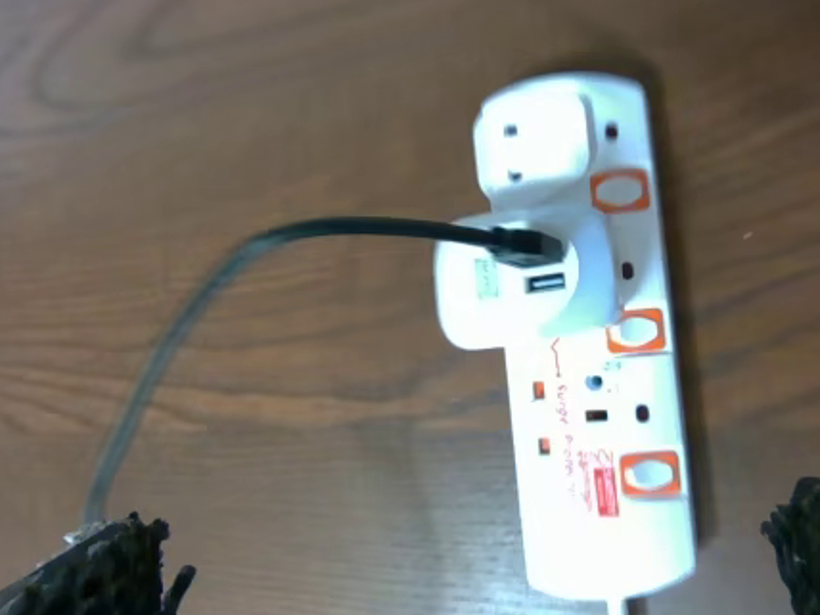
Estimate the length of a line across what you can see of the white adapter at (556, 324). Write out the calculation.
Physical size ~ 20.7 cm
Edges: (529, 81), (588, 599)
Apparent size = sqrt((588 - 529)**2 + (599 - 81)**2) = 521 px
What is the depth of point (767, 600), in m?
0.24
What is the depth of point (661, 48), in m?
0.26
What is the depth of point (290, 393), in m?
0.34
